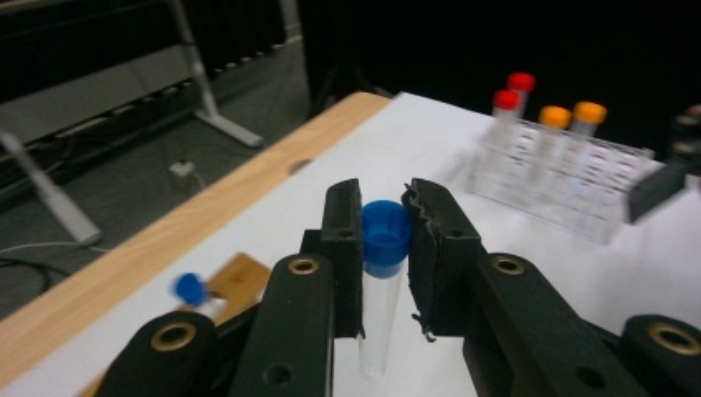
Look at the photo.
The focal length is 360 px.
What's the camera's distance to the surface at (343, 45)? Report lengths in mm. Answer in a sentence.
It's 1459 mm away.
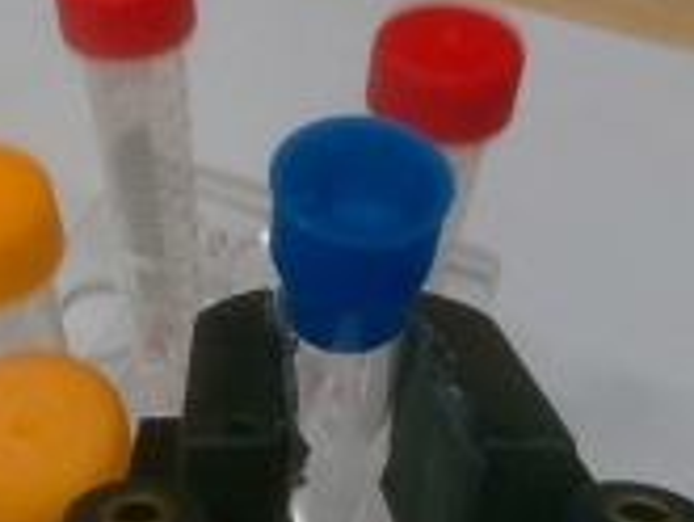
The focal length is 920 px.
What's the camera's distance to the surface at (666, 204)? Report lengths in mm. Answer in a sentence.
It's 299 mm away.
